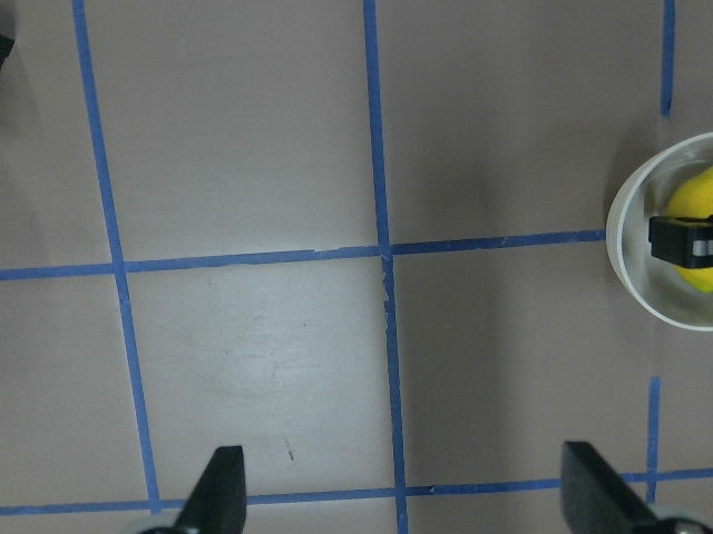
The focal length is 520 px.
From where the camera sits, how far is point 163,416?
49.0 centimetres

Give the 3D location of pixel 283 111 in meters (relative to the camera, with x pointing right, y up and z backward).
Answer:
(-0.064, 0.133, -0.437)

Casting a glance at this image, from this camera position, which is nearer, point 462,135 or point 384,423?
point 462,135

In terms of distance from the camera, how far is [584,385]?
18.84 inches

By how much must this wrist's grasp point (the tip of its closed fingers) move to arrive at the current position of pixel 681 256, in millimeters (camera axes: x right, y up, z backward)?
(206, 66, -190)

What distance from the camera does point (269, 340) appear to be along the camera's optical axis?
0.475 meters

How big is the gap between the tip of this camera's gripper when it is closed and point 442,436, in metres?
0.351

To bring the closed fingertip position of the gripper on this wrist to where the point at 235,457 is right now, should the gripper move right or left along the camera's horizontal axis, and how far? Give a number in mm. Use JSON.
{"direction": "left", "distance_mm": 45}

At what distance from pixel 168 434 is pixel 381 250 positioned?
0.269 meters

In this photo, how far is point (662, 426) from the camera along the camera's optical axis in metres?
0.485

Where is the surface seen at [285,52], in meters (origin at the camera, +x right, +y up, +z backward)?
(-0.061, 0.180, -0.429)

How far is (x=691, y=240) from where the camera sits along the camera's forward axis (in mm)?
343

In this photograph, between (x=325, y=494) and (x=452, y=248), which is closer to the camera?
(x=452, y=248)

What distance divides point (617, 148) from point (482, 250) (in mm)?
142

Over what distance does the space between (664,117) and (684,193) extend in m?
0.079

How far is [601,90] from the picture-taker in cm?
43.2

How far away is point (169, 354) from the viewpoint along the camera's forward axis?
0.479m

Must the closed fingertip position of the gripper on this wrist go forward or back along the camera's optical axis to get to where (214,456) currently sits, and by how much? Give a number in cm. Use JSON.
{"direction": "back", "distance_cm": 2.1}

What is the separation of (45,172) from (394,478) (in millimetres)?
424

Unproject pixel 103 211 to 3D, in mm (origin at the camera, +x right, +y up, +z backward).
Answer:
(-226, 51, -456)

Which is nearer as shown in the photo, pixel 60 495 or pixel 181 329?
pixel 181 329

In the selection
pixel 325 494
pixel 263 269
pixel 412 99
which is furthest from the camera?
pixel 325 494

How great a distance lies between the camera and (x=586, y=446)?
0.138 meters

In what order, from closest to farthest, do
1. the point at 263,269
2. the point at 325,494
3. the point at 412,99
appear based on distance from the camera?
the point at 412,99, the point at 263,269, the point at 325,494

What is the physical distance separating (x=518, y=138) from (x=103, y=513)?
1.740 ft

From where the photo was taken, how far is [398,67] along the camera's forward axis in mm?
429

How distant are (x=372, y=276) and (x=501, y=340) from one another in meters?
0.132
